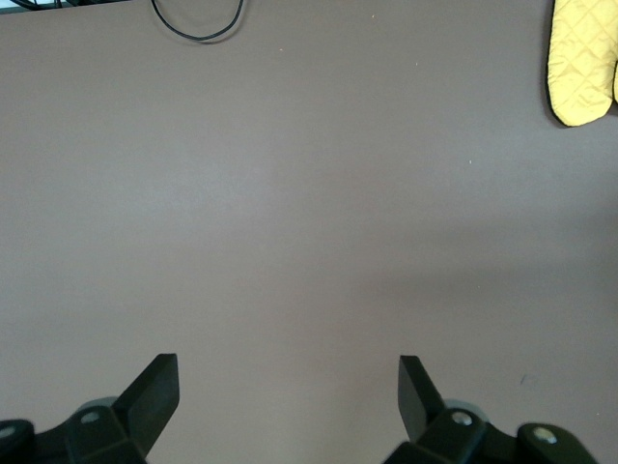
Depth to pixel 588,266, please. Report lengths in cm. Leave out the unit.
61.0
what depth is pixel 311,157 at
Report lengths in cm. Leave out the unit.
61.2
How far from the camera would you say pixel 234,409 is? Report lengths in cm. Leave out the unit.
65.4
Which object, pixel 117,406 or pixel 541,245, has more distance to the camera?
pixel 541,245
